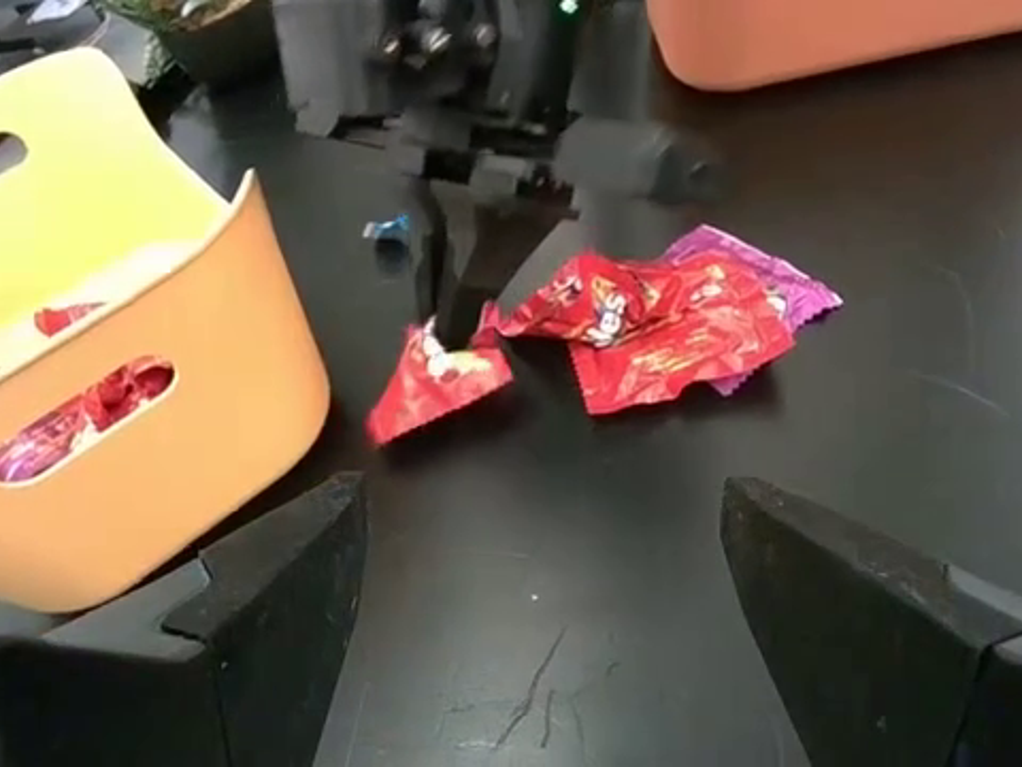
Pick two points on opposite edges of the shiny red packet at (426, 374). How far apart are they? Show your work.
Physical span ≈ 4.1 cm
Endpoints: (406, 329), (445, 414)
Span in pixels = sqrt((445 - 406)^2 + (414 - 329)^2) = 94 px
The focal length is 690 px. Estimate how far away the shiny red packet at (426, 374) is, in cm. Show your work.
Distance from the camera = focal length * physical span / span in pixels = 690 * 4.1 / 94 = 30.1 cm
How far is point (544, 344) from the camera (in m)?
0.317
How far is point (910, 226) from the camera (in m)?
0.312
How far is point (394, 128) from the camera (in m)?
0.266
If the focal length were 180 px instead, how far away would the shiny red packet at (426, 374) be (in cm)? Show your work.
Distance from the camera = focal length * physical span / span in pixels = 180 * 4.1 / 94 = 7.9 cm
